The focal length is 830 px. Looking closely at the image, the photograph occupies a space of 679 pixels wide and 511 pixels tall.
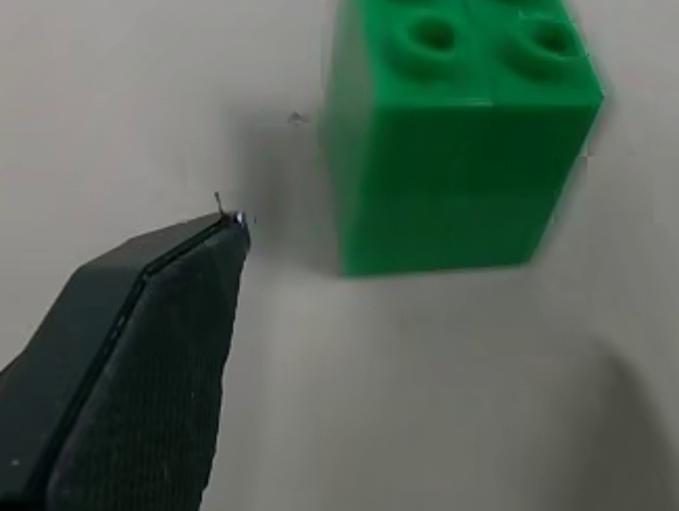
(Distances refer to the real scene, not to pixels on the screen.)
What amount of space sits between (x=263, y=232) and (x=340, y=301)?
0.02 m

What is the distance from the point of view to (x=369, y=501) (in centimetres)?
10.4

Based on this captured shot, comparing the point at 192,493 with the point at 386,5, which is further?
the point at 386,5

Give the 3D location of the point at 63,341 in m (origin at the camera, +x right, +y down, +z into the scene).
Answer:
(-0.022, 0.007, 0.071)

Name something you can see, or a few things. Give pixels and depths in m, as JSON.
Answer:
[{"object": "green cube", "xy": [459, 107], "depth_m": 0.100}]

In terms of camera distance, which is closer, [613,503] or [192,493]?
[192,493]

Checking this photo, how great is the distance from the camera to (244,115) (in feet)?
0.47

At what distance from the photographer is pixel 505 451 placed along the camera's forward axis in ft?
0.36

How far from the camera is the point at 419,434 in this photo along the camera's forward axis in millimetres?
110

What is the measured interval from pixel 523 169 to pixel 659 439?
42 millimetres

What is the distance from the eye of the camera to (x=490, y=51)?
10.7 cm

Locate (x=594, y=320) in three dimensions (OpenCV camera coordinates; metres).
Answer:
(0.039, 0.010, 0.124)

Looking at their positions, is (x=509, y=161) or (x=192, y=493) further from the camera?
(x=509, y=161)

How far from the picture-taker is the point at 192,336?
0.277 feet

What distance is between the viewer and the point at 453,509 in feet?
0.34

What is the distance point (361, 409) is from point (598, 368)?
36 millimetres

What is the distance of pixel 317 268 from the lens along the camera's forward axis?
12.5 centimetres
